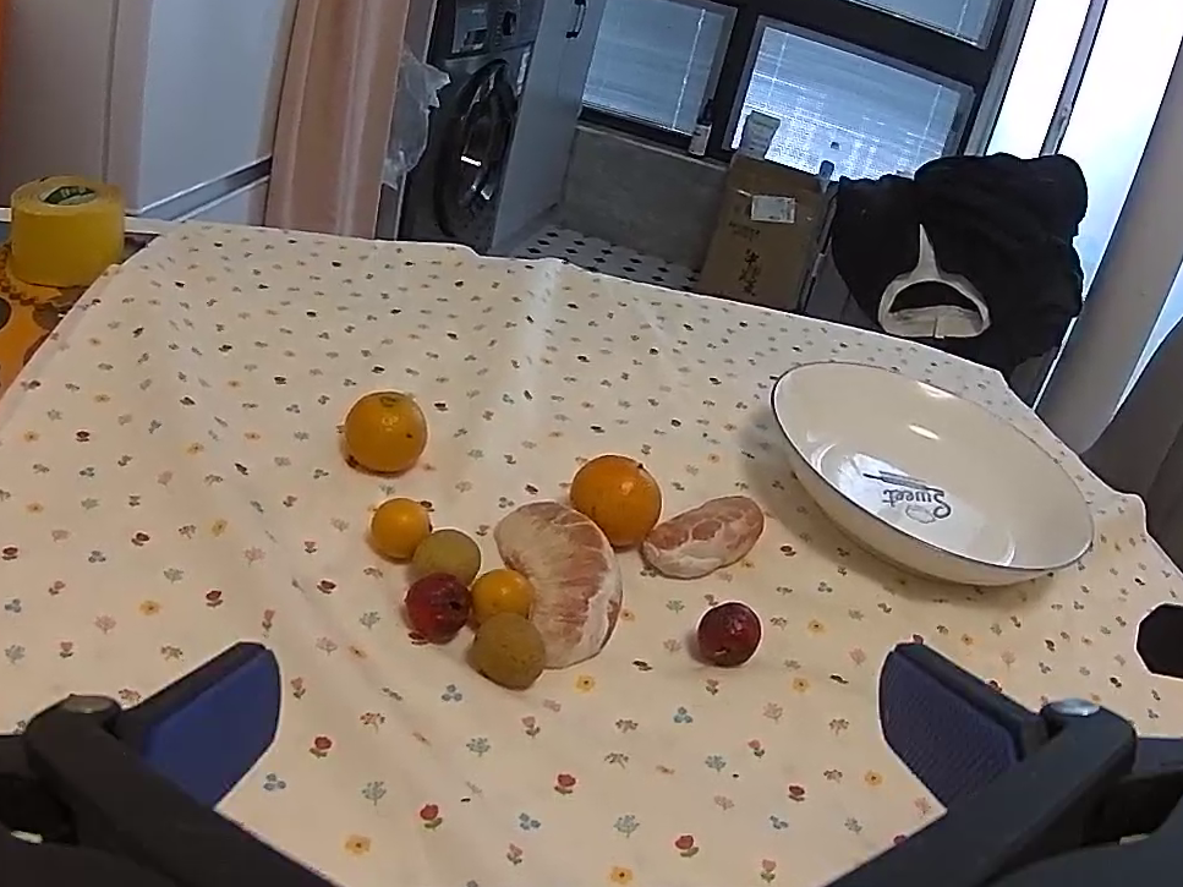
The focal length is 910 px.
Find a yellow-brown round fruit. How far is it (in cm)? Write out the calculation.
Location: (508, 646)
Edge pixels: (477, 633), (544, 667)
Size in pixels = sqrt((544 - 477)^2 + (667 - 633)^2) = 75 px
Actual size: about 2.7 cm
Distance from the camera = focal length * actual size / size in pixels = 910 * 2.7 / 75 = 32.8 cm
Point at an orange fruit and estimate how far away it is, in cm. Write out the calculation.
Location: (617, 492)
Edge pixels: (585, 465), (652, 528)
Size in pixels = sqrt((652 - 585)^2 + (528 - 465)^2) = 92 px
Actual size: about 4.1 cm
Distance from the camera = focal length * actual size / size in pixels = 910 * 4.1 / 92 = 40.6 cm
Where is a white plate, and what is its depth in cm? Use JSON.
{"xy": [915, 470], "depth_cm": 54.3}
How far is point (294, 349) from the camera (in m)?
0.501
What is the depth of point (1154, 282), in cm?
128.7
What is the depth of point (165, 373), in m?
0.421
